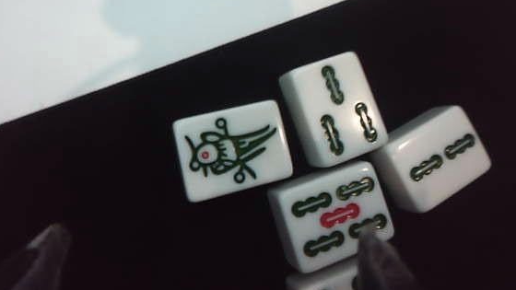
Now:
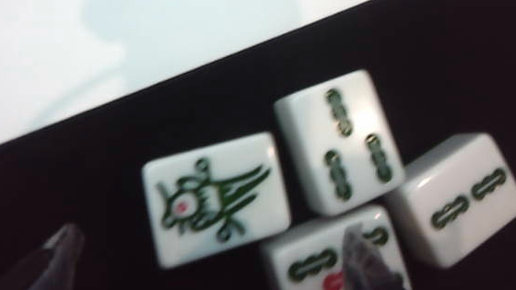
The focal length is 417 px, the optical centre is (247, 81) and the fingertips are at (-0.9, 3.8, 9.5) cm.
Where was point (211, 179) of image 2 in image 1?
[228, 134]
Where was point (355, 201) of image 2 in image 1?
[346, 156]
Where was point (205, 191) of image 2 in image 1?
[224, 144]
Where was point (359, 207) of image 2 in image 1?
[350, 161]
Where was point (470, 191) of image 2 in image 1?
[443, 151]
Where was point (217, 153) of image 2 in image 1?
[233, 114]
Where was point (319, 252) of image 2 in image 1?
[316, 195]
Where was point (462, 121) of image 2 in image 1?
[438, 97]
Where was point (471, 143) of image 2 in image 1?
[445, 113]
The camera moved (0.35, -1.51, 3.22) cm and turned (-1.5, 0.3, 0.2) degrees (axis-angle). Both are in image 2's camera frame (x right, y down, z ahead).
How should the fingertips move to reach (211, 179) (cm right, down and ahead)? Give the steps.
Same point in image 1: (228, 134)
Lens distortion: small
Corrected for the turn = (228, 134) rotated by (1.5, -0.3, -0.2) degrees = (226, 123)
Disparity in y = 123 − 179 = -56 px
Pixels from centre = 123 − 81 = 42 px
Depth = (focal length × move down − pixels from centre × move ahead) / disparity = (417 × (-1.51) − 42 × 3.22) / (-56) = (-629.67 − 135.24) / (-56) = -764.91 / (-56) = 13.7 cm
Right of the camera = (x − centre x) × depth / focal length = (211 − 247) × 13.7 / 417 = -1.2 cm
Down from the camera = (y − centre y) × depth / focal length = (179 − 81) × 13.7 / 417 = 3.2 cm
Offset = (right, down, depth) − fingertips = (-1.2, 3.2, 13.7) − (-0.9, 3.8, 9.5) = (-0.3, -0.6, 4.2) cm
Between the fingers? no
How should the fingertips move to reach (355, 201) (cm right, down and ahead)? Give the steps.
Same point in image 1: (346, 156)
Lens distortion: small
Corrected for the turn = (346, 156) rotated by (1.5, -0.3, -0.2) degrees = (344, 144)
Disparity in y = 144 − 201 = -57 px
Pixels from centre = 144 − 81 = 63 px
Depth = (focal length × move down − pixels from centre × move ahead) / disparity = (417 × (-1.51) − 63 × 3.22) / (-57) = (-629.67 − 202.86) / (-57) = -832.53 / (-57) = 14.6 cm
Right of the camera = (x − centre x) × depth / focal length = (355 − 247) × 14.6 / 417 = 3.8 cm
Down from the camera = (y − centre y) × depth / focal length = (201 − 81) × 14.6 / 417 = 4.2 cm
Offset = (right, down, depth) − fingertips = (3.8, 4.2, 14.6) − (-0.9, 3.8, 9.5) = (4.7, 0.4, 5.1) cm
Between the fingers? no
